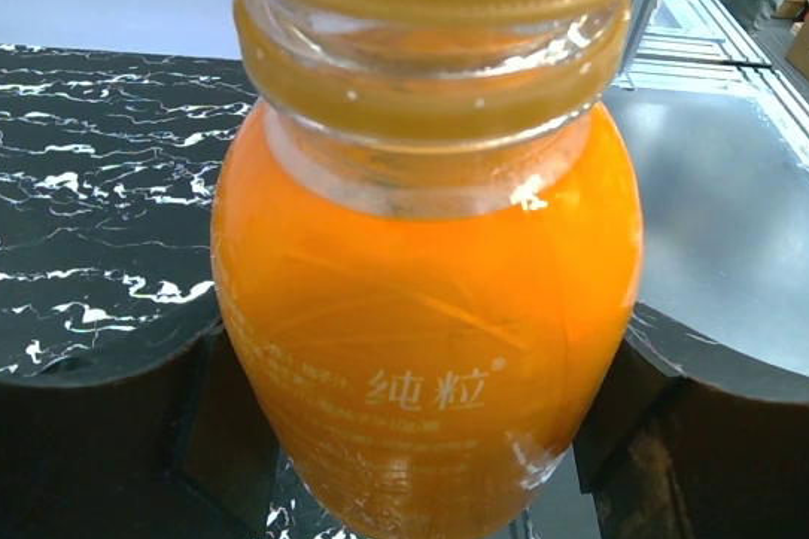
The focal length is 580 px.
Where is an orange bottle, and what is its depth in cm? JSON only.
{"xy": [428, 222], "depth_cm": 6.8}
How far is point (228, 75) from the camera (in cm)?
77.7
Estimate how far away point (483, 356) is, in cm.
7.3
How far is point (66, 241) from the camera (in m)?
0.549
